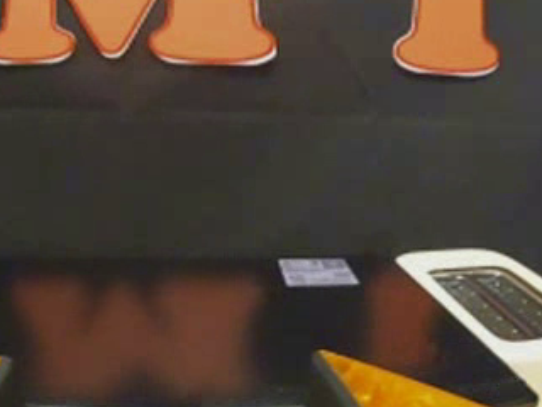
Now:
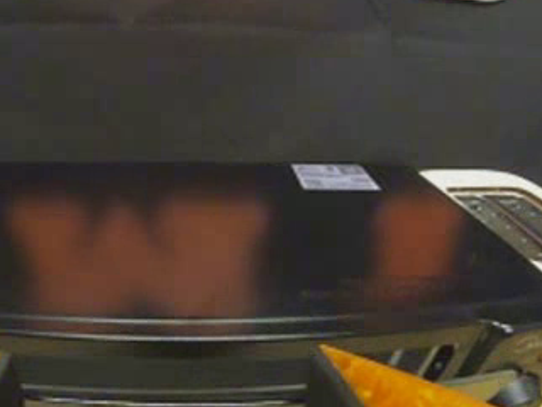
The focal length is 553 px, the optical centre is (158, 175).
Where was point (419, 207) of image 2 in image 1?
[398, 296]
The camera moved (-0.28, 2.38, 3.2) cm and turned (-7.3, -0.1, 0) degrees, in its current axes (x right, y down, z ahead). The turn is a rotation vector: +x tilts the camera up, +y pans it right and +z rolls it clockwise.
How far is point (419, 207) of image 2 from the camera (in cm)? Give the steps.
Match in image 1: (398, 296)
Lens distortion: too large to triangulate
Depth ≈ 35.1 cm
